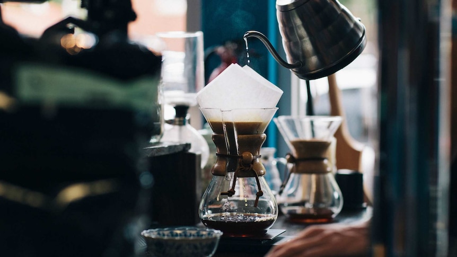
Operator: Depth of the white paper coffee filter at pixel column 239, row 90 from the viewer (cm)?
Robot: It's roughly 155.7 cm from the lens.
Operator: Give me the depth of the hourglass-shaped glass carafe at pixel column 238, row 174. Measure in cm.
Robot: Its depth is about 156.0 cm.
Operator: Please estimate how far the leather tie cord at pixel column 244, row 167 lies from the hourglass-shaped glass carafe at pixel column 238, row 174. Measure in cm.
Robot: ~1.7 cm
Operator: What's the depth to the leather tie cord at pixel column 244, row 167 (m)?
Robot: 1.552 m, roughly.
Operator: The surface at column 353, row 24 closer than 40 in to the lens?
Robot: no
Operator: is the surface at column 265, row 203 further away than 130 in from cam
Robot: no
